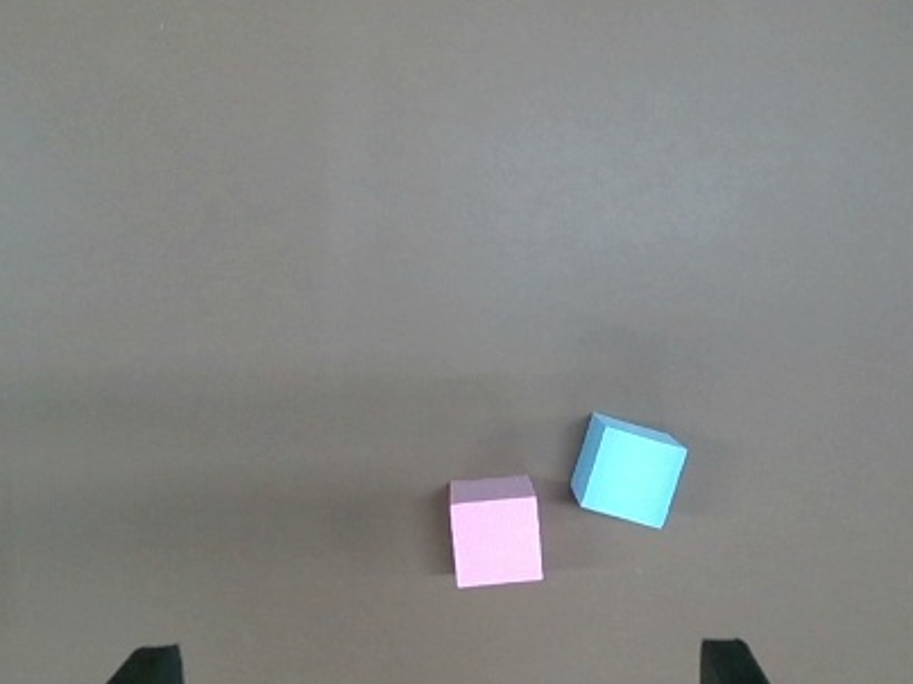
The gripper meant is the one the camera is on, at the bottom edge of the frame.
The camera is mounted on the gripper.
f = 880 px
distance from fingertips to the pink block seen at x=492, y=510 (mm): 445
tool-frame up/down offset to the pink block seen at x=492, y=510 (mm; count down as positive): 109
